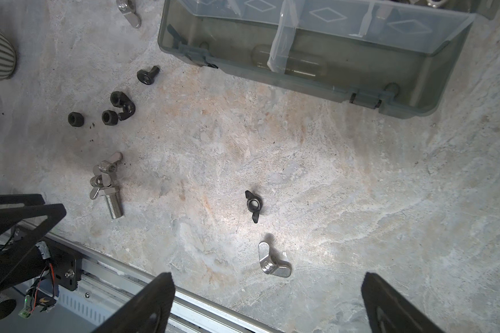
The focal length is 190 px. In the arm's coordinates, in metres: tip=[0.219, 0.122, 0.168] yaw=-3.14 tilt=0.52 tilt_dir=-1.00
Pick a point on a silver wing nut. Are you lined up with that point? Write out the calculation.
Silver wing nut: pixel (268, 265)
Spot straight below the gripper: (301, 211)
Error right in the picture ~ -0.040 m
Error up in the picture ~ -0.063 m
Picture right, in the arm's axes = (cos(yaw), sin(yaw)) = (cos(-3.14), sin(-3.14)) = (-1.000, -0.002)
Picture up, in the arm's axes = (-sin(yaw), cos(yaw)) = (0.002, -1.000)
Move = error right * picture right + error up * picture up = -0.040 * (-1.000, -0.002) + (-0.063) * (0.002, -1.000) = (0.040, 0.063) m
Goal = tip + move = (0.219, 0.122) + (0.040, 0.063) = (0.259, 0.185) m
Length of the move = sqrt(0.040**2 + 0.063**2) = 0.075 m
Lined up (within 0.02 m)? 0.075 >= 0.02, so no
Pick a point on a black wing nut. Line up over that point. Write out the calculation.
Black wing nut: pixel (253, 205)
Spot straight below the gripper: (301, 211)
Error right in the picture ~ -0.064 m
Error up in the picture ~ 0.005 m
Picture right, in the arm's axes = (cos(yaw), sin(yaw)) = (cos(-3.14), sin(-3.14)) = (-1.000, -0.002)
Picture up, in the arm's axes = (-sin(yaw), cos(yaw)) = (0.002, -1.000)
Move = error right * picture right + error up * picture up = -0.064 * (-1.000, -0.002) + 0.005 * (0.002, -1.000) = (0.064, -0.005) m
Goal = tip + move = (0.219, 0.122) + (0.064, -0.005) = (0.283, 0.117) m
Length of the move = sqrt(0.064**2 + (-0.005)**2) = 0.064 m
Lined up before the move (within 0.02 m)? 0.064 >= 0.02, so no
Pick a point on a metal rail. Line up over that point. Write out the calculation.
Metal rail: pixel (191, 304)
Spot straight below the gripper: (301, 211)
Error right in the picture ~ -0.169 m
Error up in the picture ~ -0.147 m
Picture right, in the arm's axes = (cos(yaw), sin(yaw)) = (cos(-3.14), sin(-3.14)) = (-1.000, -0.002)
Picture up, in the arm's axes = (-sin(yaw), cos(yaw)) = (0.002, -1.000)
Move = error right * picture right + error up * picture up = -0.169 * (-1.000, -0.002) + (-0.147) * (0.002, -1.000) = (0.169, 0.147) m
Goal = tip + move = (0.219, 0.122) + (0.169, 0.147) = (0.388, 0.269) m
Length of the move = sqrt(0.169**2 + 0.147**2) = 0.224 m
Lined up before the move (within 0.02 m)? 0.224 >= 0.02, so no
